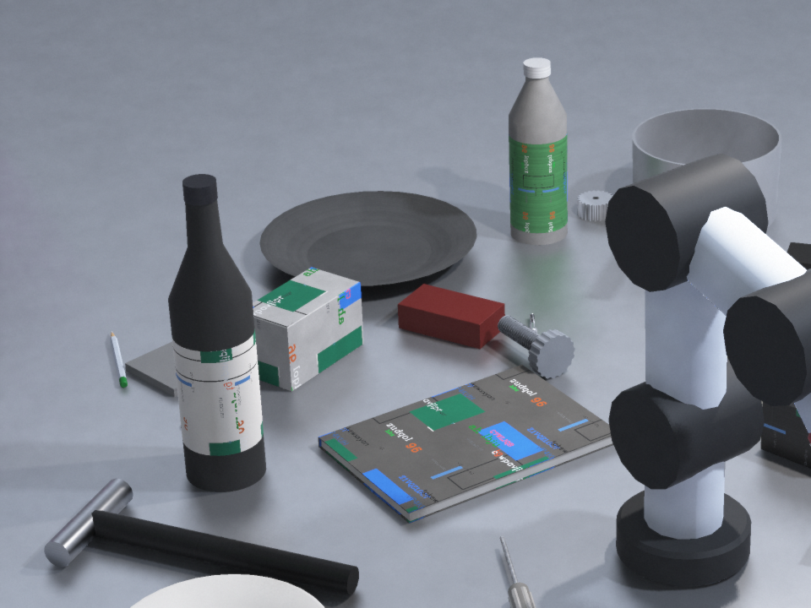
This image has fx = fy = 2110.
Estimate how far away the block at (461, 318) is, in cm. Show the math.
Physical span ≈ 10.7 cm
Edges: (399, 303), (497, 327)
Span in the image = √((497 - 399)² + (327 - 303)²) = 101 px
Depth = focal length × physical span / span in the image = 2110 × 10.7 / 101 = 223.5 cm
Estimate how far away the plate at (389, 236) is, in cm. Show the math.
Physical span ≈ 24.3 cm
Edges: (260, 244), (475, 232)
Span in the image = √((475 - 260)² + (244 - 232)²) = 215 px
Depth = focal length × physical span / span in the image = 2110 × 24.3 / 215 = 238.5 cm
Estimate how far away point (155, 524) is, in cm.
187.7
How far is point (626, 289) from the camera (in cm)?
229.8
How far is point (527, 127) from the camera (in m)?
2.338
